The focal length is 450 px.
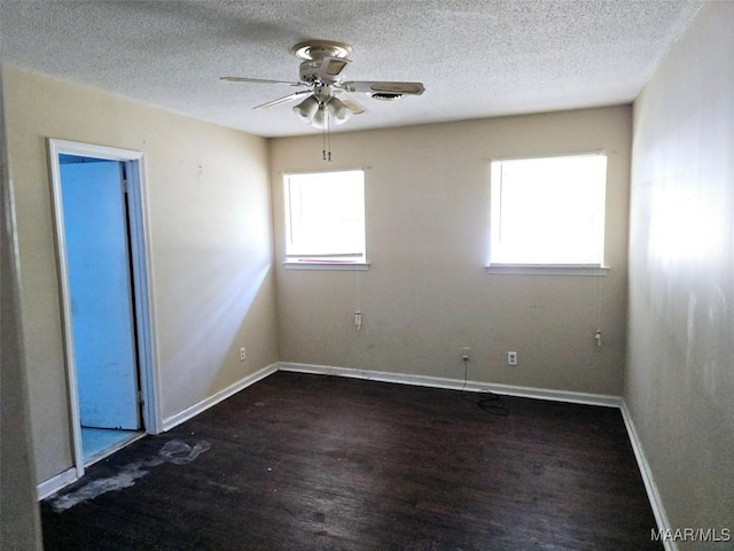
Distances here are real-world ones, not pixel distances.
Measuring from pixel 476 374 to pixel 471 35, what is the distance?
116 inches

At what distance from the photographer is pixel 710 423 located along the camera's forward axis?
5.33 feet

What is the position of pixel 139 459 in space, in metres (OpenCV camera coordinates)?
(-1.54, 1.24, 3.08)

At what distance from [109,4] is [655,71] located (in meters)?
2.86

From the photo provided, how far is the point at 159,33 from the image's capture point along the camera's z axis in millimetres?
2100

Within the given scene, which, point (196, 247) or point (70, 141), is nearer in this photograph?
point (70, 141)

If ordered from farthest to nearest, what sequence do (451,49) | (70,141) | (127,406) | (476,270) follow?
(476,270)
(127,406)
(70,141)
(451,49)

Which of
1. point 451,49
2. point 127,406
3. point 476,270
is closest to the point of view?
point 451,49

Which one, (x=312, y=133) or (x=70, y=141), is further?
(x=312, y=133)

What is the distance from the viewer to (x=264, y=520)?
2.42m

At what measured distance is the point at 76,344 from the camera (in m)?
3.49

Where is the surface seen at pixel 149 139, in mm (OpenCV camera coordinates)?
(-1597, -999, 3344)

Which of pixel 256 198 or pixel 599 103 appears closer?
pixel 599 103

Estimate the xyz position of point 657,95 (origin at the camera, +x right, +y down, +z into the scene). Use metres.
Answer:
(1.67, -1.03, 2.61)

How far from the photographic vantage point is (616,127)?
3.57 metres

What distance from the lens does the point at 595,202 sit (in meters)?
3.72

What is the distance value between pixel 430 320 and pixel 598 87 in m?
2.31

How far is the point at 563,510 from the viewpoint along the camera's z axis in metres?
2.46

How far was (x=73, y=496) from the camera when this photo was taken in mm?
2666

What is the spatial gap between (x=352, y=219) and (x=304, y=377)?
1695mm

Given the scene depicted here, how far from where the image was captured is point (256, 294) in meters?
4.62

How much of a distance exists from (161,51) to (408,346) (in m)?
3.15

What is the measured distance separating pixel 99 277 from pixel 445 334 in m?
2.92
